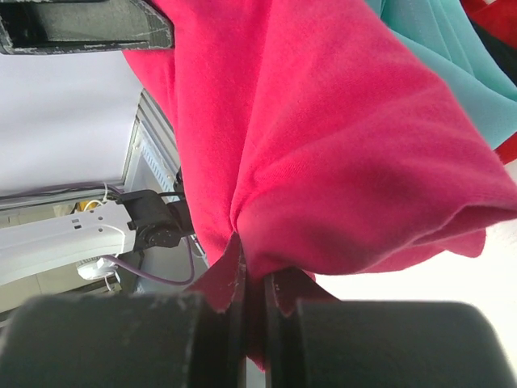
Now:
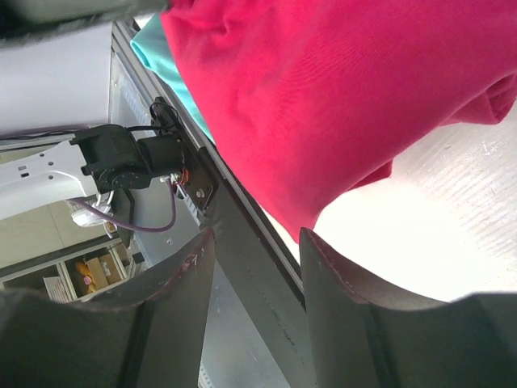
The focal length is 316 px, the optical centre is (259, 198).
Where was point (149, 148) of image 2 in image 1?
[178, 210]
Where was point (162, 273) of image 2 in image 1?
on the gripper
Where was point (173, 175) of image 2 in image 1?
[192, 235]
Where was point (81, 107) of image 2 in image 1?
[99, 166]
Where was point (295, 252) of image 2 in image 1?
hidden
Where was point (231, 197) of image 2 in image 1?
hidden
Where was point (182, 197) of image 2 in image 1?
[200, 255]
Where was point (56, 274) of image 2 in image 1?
hidden
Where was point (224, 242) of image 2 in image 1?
hidden
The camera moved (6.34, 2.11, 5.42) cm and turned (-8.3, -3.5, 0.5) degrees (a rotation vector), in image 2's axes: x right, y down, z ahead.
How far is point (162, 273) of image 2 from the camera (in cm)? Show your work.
Same point in image 1: it moves with the camera, so can't triangulate
Depth ≈ 9.1 cm
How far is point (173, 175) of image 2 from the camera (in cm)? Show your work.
Same point in image 1: (192, 235)
Lens distortion: small
With the camera's turn undone = (192, 235) rotated by (8.3, 3.5, -0.5) degrees = (212, 189)
Parallax in x = 212 − 173 = 39 px
Pixels from centre = 212 − 259 = -47 px
Depth = (focal length × move right − pixels from centre × move ahead) ÷ parallax = (316 × 6.34 − (-47) × 5.42) ÷ 39 = (2003.44 − (-254.74)) ÷ 39 = 2258.18 ÷ 39 = 57.9 cm
